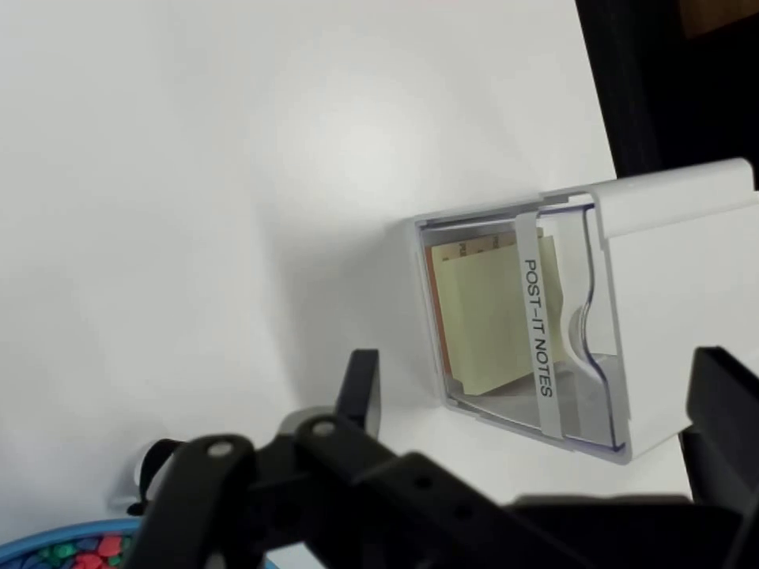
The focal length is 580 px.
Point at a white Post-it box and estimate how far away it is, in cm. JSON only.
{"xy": [597, 277], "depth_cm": 22.8}
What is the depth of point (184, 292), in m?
0.262
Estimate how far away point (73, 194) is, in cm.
23.7
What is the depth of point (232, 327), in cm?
27.5
